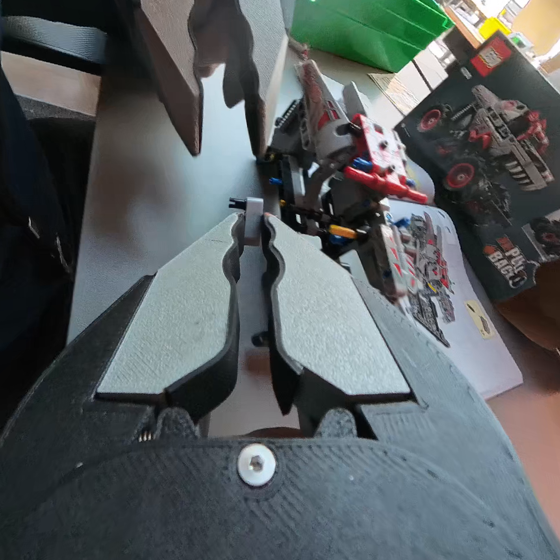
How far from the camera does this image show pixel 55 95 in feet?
3.37

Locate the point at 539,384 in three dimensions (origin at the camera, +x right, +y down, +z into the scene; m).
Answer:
(0.240, 0.094, 0.334)

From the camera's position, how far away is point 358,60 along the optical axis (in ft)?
1.57

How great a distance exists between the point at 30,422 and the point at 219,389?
0.04 meters

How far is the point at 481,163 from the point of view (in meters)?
0.35

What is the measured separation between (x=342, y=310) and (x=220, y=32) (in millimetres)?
191

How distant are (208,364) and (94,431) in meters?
0.02

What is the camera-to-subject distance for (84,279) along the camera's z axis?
0.14 meters

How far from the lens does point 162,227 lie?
17.9cm

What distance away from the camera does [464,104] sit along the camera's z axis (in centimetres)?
36.2

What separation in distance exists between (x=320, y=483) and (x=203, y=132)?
0.784 feet

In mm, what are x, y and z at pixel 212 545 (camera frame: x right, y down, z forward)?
(-9, 34, 45)

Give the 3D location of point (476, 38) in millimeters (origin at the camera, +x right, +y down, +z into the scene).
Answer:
(1125, -1418, 1801)

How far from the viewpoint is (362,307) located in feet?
0.29

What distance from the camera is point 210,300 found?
8.7cm

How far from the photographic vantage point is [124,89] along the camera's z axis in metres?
0.20
